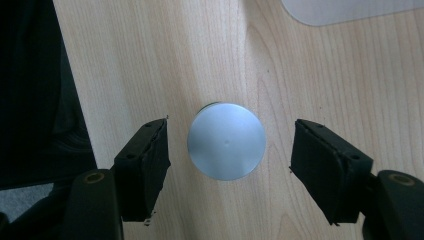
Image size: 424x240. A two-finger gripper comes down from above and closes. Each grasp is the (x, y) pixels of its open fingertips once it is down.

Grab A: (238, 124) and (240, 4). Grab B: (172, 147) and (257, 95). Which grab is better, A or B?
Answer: B

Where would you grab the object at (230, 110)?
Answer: [[178, 156], [265, 110]]

